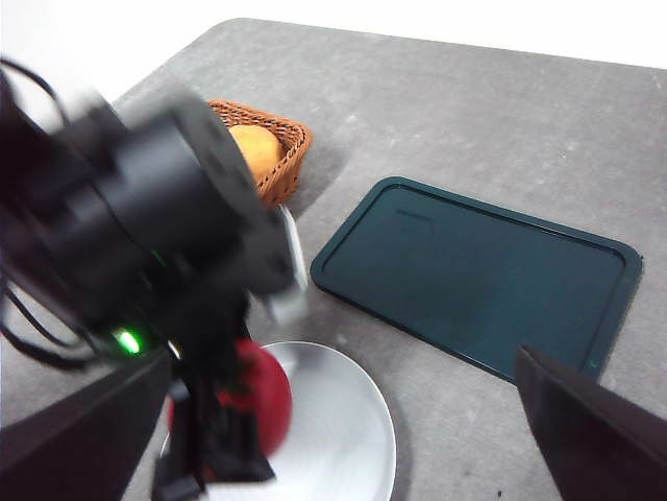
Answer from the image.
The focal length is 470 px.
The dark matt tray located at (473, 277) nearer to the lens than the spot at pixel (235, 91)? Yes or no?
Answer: Yes
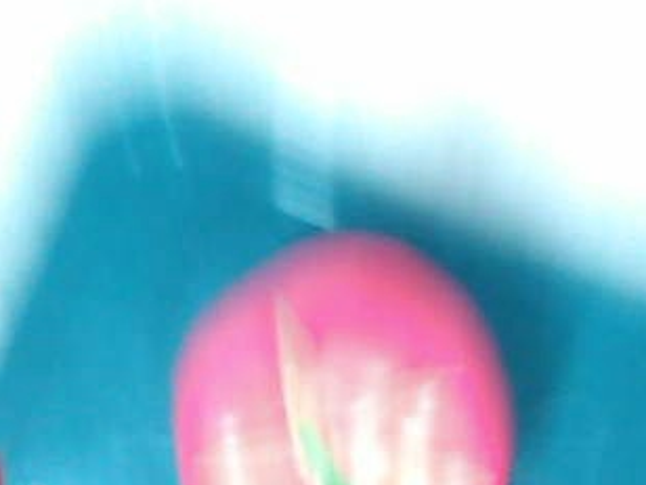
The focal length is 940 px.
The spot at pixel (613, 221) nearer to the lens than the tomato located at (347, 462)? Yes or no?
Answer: No
